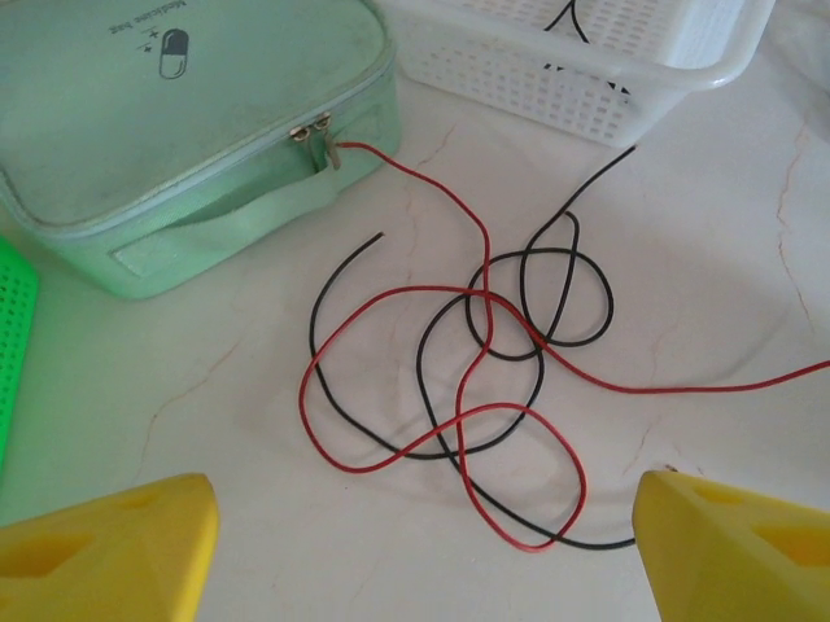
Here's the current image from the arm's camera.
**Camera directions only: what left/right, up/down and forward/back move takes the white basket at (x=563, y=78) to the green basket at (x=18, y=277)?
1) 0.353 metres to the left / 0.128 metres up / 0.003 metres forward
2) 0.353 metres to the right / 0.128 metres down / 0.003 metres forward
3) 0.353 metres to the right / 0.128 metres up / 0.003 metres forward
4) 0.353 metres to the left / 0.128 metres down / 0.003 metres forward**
4

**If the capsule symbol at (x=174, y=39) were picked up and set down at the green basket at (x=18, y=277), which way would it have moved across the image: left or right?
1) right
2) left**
2

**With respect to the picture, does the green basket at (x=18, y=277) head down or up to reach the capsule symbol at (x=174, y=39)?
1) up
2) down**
1

